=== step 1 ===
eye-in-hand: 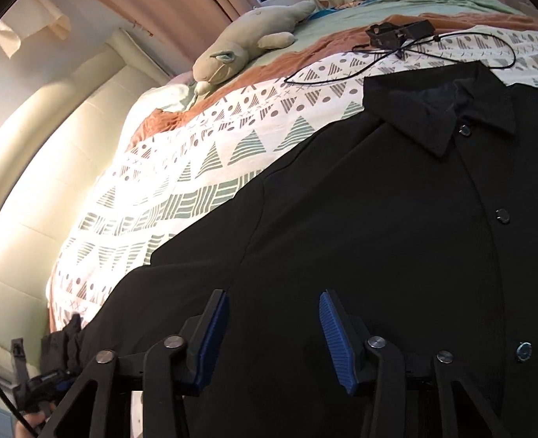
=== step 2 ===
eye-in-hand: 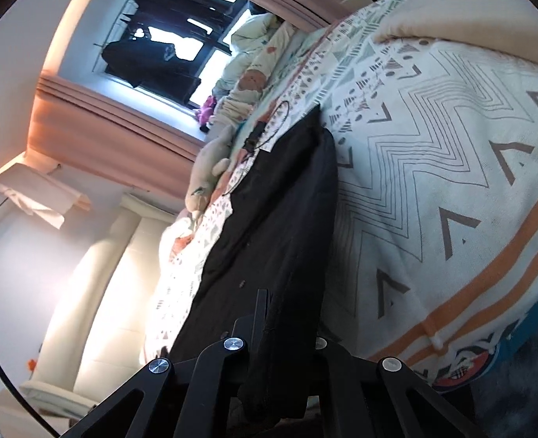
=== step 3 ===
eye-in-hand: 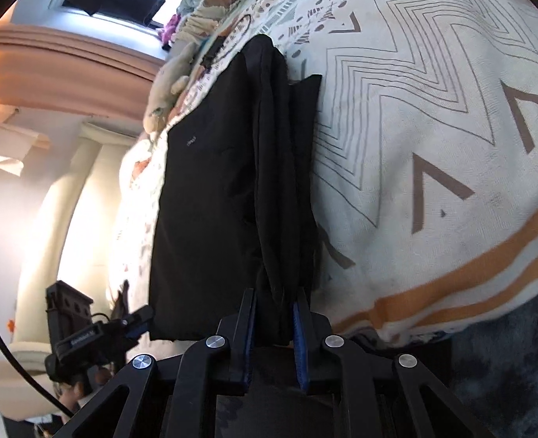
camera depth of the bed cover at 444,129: 98 millimeters
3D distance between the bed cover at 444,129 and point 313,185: 96 millimeters
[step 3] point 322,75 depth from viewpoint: 191 millimeters
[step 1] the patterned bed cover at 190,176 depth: 401 millimeters
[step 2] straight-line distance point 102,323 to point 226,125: 1550 millimeters
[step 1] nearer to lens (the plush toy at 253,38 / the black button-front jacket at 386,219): the black button-front jacket
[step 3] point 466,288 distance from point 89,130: 2231 millimeters
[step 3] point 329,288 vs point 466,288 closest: point 466,288
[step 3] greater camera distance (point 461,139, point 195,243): point 195,243
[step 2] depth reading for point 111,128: 1512 millimeters
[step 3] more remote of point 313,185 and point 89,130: point 89,130
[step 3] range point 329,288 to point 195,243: 107 millimeters
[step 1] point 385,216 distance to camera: 158 millimeters
